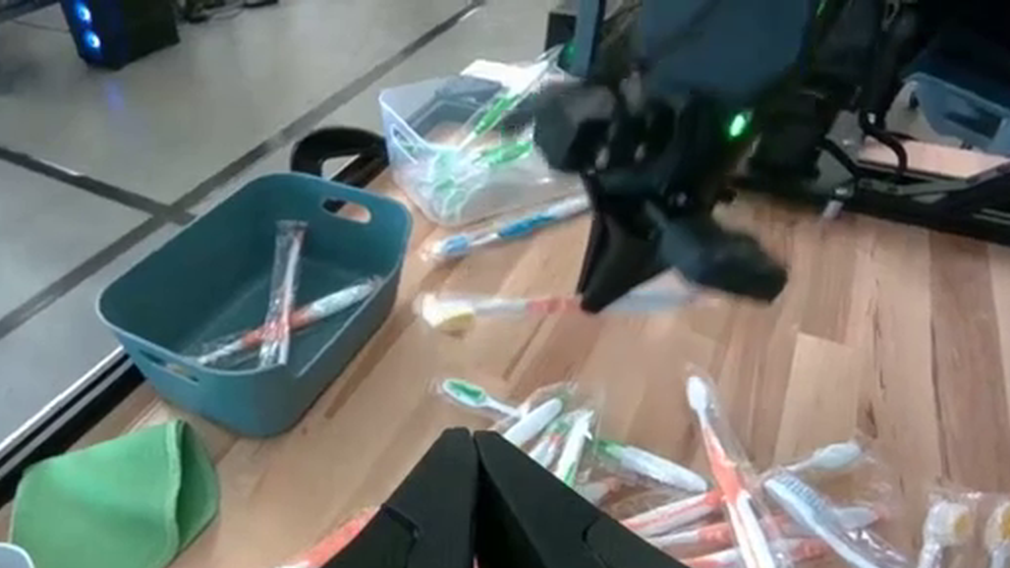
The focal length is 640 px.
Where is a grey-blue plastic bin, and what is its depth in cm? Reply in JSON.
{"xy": [185, 297], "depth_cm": 46.6}
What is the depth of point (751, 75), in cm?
26.9
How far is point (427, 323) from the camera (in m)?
0.497
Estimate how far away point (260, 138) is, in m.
2.570
